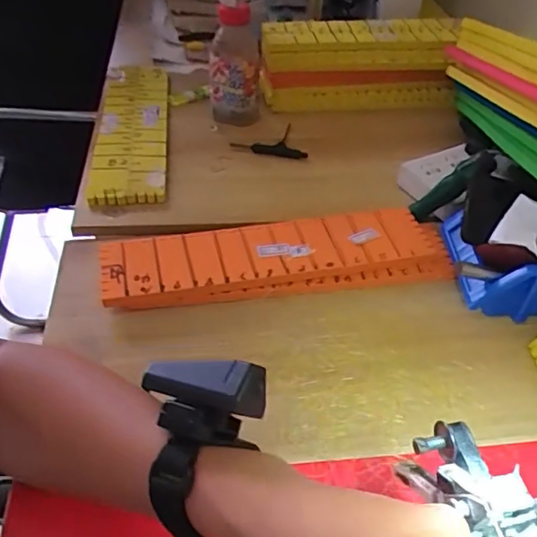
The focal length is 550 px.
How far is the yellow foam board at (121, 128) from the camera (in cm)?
78.1
